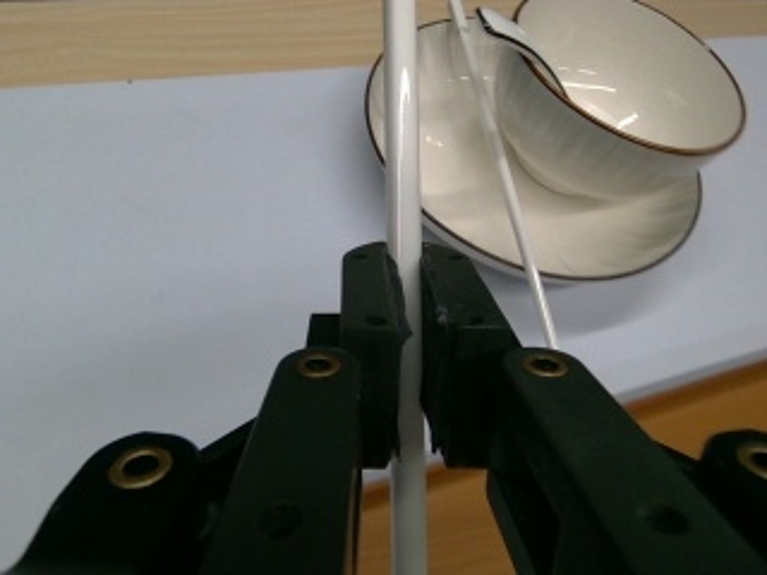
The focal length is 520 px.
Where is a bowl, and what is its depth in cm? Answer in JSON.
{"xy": [612, 140], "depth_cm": 21.3}
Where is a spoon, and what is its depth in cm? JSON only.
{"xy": [502, 29], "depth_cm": 20.3}
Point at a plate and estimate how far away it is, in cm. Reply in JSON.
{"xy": [600, 240], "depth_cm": 26.9}
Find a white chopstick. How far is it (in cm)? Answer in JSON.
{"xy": [521, 235], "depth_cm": 22.6}
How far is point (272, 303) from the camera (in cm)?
22.4
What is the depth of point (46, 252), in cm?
21.5
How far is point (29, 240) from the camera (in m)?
0.216
